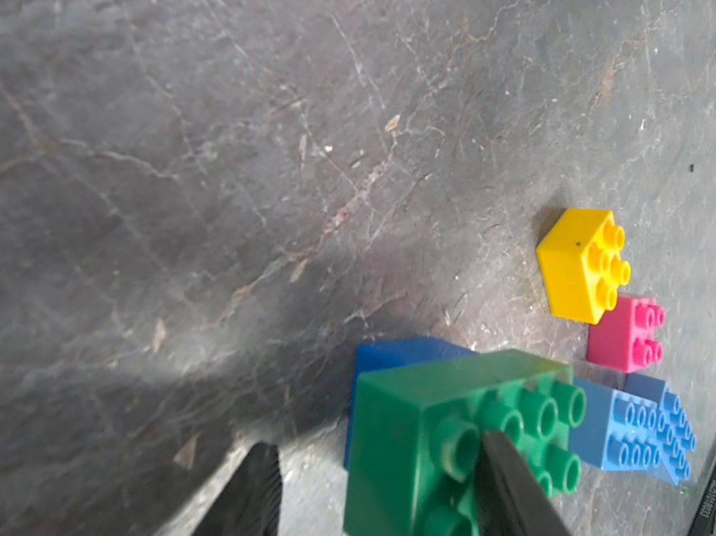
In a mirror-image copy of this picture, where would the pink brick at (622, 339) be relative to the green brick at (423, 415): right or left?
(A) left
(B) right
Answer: A
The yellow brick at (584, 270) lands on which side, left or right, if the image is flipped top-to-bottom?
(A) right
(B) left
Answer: A
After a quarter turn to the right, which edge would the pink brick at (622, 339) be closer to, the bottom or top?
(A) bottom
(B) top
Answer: A
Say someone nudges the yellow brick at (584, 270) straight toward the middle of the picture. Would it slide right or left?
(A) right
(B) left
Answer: B
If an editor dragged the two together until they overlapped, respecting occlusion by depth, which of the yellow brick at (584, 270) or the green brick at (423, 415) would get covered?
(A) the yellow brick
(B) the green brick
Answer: A
